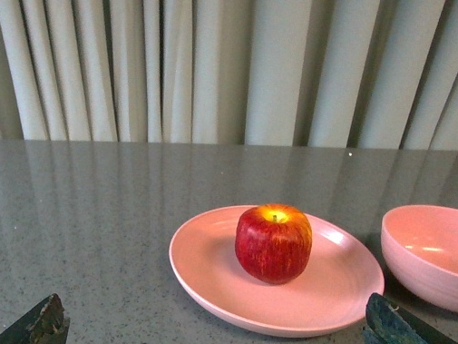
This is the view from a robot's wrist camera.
Prompt: How far off is the apple from the hand's fingertips in millimetres?
Response: 212

Prompt: For alignment with the bowl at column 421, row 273, is a rightward move of the end effector required? Write 1 for yes and 0 for no.
Response: 1

Prompt: how far is the bowl in front of gripper along the direction its pointing
Report lengths in millimetres.
Response: 153

Prompt: Given the gripper's current pointing direction, how far ahead of the fingertips is the plate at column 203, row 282 in millimetres?
Response: 187

